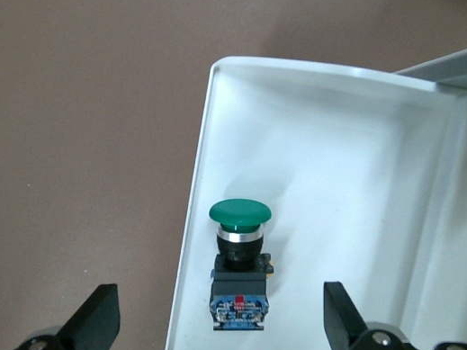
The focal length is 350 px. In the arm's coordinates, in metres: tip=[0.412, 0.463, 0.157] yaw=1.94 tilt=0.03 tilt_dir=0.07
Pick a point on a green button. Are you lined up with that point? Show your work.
Green button: pixel (240, 215)
Spot straight below the gripper: (226, 245)
Gap right in the picture ≈ 0.009 m
Gap up in the picture ≈ 0.020 m
Picture right, in the arm's axes = (cos(yaw), sin(yaw)) = (cos(1.94), sin(1.94)) = (-0.361, 0.933)
Picture up, in the arm's axes = (-sin(yaw), cos(yaw)) = (-0.933, -0.361)
Move = gap right × picture right + gap up × picture up = 0.009 × (-0.361, 0.933) + 0.020 × (-0.933, -0.361) = (-0.022, 0.001) m
New position = tip + move = (0.412, 0.463) + (-0.022, 0.001) = (0.390, 0.464) m
Length of the move = √((-0.022)² + 0.001²) = 0.022 m
Lined up (within 0.02 m)? 0.022 ≥ 0.02, so no
